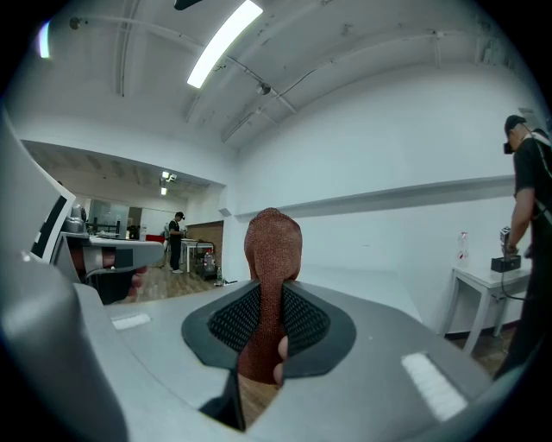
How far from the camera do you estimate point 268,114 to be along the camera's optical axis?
178.4cm

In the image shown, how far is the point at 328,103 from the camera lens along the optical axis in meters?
1.32

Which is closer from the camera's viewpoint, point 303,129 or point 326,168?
point 326,168

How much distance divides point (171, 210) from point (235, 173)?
4.89m

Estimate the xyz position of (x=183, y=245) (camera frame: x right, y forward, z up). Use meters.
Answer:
(-2.860, 3.486, -0.861)

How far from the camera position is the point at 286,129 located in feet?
5.85

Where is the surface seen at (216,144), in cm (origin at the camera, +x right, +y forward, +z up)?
(-122.5, 236.5, 151.7)

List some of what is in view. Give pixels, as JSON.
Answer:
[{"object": "cloth", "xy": [272, 259]}]

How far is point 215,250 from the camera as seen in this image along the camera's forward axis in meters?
3.33

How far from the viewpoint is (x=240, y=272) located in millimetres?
2415

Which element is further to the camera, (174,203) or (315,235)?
(174,203)

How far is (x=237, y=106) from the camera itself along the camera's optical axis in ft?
5.90

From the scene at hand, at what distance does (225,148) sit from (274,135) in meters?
1.21

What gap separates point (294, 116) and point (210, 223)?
3503 millimetres

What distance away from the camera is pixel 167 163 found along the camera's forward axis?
1715 millimetres

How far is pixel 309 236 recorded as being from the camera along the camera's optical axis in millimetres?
1510

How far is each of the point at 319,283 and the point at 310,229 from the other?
2.106 feet
